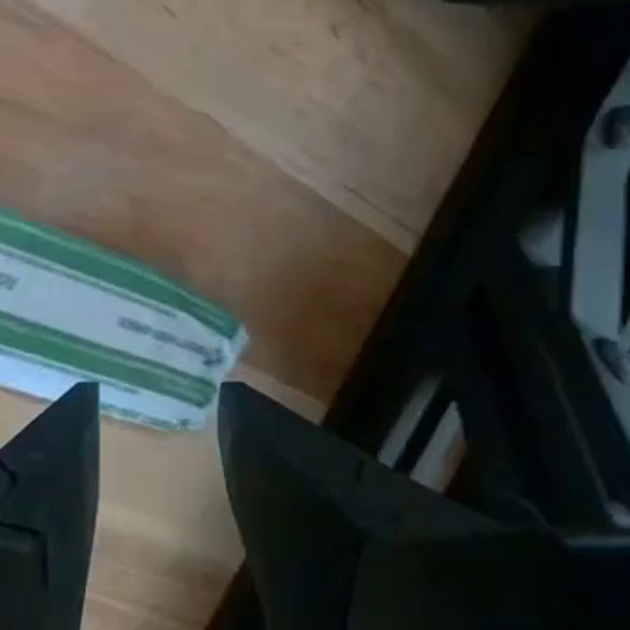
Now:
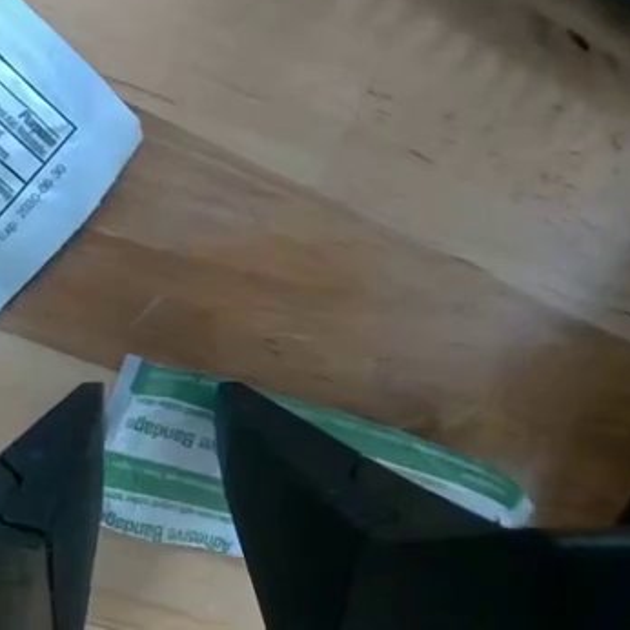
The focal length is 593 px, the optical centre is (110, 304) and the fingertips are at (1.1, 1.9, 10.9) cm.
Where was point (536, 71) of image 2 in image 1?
out of view
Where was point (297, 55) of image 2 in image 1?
out of view
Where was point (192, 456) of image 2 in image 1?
out of view
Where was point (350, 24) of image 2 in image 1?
out of view
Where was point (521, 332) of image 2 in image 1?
[261, 192]
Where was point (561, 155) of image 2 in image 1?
[289, 33]
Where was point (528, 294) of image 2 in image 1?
[266, 158]
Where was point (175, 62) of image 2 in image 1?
out of view
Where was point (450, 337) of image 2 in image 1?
[199, 190]
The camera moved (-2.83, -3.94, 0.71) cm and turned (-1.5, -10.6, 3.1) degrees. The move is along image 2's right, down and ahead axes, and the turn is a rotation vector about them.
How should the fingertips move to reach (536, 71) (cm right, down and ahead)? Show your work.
Match in image 1: out of view, so can't triangulate
Depth by eye ≈ 11.4 cm
Right of the camera = (x - centre x) × depth / focal length = (536 - 110) × 11.4 / 593 = 8.2 cm
Down from the camera = (y - centre y) × depth / focal length = (71 - 304) × 11.4 / 593 = -4.5 cm
Offset = (right, down, depth) - fingertips = (8.2, -4.5, 11.4) - (1.1, 1.9, 10.9) = (7.1, -6.4, 0.5) cm
Would the fingertips close on that exact spot? no
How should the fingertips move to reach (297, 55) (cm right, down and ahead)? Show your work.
Match in image 1: out of view, so can't triangulate
Depth by eye ≈ 10.7 cm
Right of the camera = (x - centre x) × depth / focal length = (297 - 110) × 10.7 / 593 = 3.4 cm
Down from the camera = (y - centre y) × depth / focal length = (55 - 304) × 10.7 / 593 = -4.5 cm
Offset = (right, down, depth) - fingertips = (3.4, -4.5, 10.7) - (1.1, 1.9, 10.9) = (2.3, -6.4, -0.2) cm
Would the fingertips close on that exact spot? no
